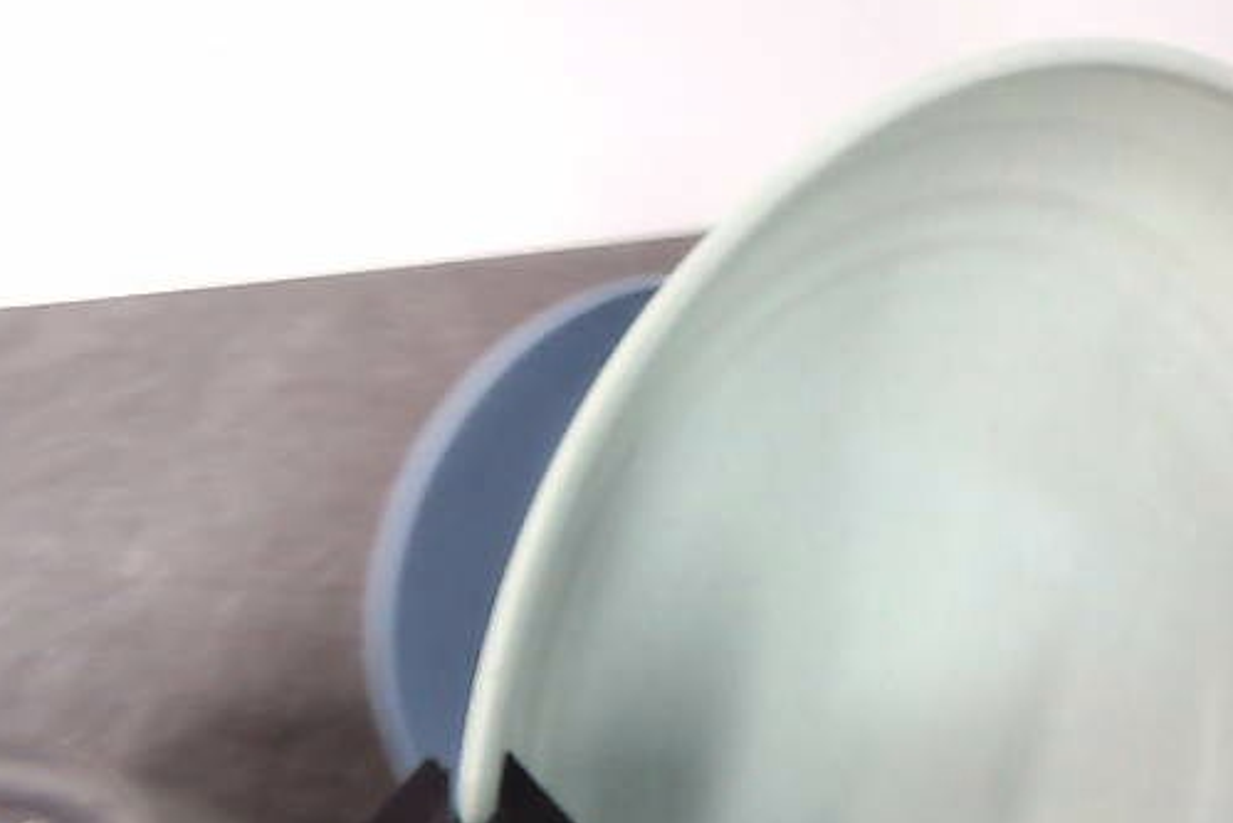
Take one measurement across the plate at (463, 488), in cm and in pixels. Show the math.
True size ≈ 13.2 cm
Edges: (380, 726), (562, 301)
Size in pixels = √((562 - 380)² + (726 - 301)²) = 462 px
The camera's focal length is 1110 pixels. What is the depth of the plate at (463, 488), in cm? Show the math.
Distance = focal length · true size / size in pixels = 1110 · 13.2 / 462 = 31.7 cm
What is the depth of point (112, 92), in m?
0.61
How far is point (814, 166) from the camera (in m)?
0.13
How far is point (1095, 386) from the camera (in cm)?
17.2
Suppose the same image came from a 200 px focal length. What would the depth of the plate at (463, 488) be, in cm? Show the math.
Distance = focal length · true size / size in pixels = 200 · 13.2 / 462 = 5.7 cm
